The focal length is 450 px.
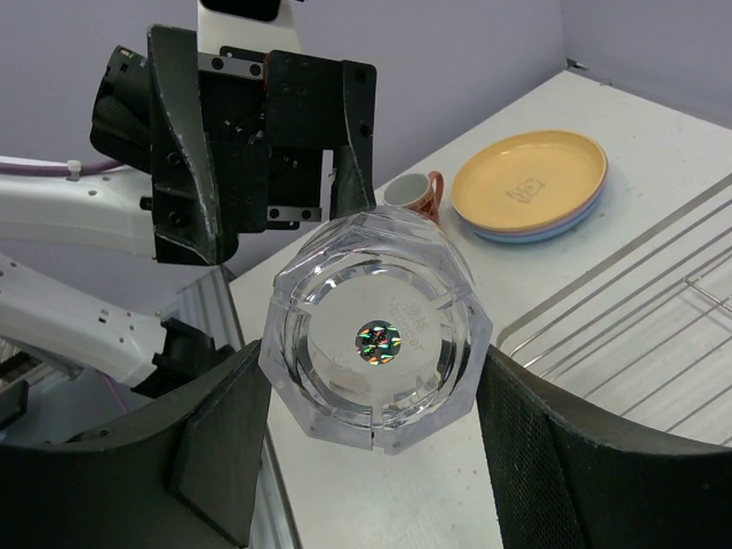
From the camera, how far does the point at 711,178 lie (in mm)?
533

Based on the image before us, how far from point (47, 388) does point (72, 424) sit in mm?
134

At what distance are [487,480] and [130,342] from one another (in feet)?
1.220

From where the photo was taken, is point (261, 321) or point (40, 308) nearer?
point (40, 308)

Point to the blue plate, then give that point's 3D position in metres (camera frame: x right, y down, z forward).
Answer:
(528, 238), at (0.189, -0.053, 0.552)

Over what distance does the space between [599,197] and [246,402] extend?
1.920ft

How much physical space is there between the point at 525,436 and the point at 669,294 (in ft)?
1.529

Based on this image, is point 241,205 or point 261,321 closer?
point 241,205

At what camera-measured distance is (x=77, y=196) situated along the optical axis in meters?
0.319

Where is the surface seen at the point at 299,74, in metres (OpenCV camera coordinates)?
(-0.041, -0.110, 0.238)

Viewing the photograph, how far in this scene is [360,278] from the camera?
0.120 m

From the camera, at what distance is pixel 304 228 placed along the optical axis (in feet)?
2.532

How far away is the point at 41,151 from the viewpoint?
0.578 metres

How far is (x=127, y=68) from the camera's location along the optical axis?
0.256 m

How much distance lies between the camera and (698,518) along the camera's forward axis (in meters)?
0.048

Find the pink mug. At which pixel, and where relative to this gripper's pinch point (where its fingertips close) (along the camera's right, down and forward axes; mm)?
(412, 190), offset (52, -141, 462)

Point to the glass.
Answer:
(375, 341)

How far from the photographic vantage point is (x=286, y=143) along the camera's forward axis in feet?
0.815

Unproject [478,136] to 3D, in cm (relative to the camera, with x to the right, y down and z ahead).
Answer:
(17.5, -24.5, 75.8)

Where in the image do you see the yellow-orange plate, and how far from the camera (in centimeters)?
[528, 181], 61.5 centimeters

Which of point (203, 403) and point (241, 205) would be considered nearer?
point (203, 403)
